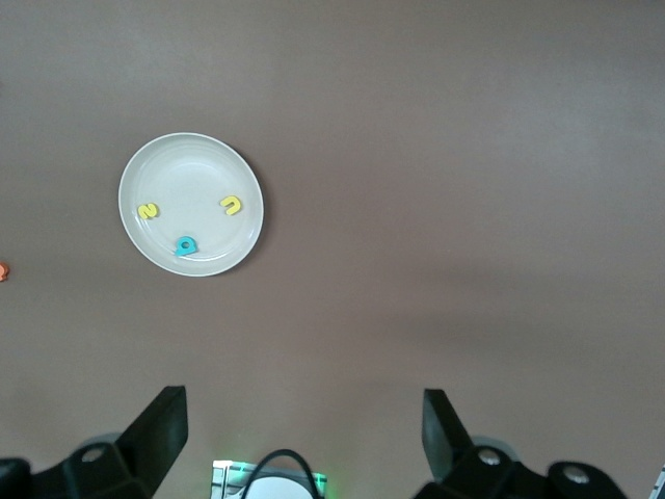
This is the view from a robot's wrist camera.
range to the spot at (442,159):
0.557 m
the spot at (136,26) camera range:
0.513 m
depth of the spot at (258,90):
0.534 m
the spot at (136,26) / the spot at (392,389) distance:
0.636 m
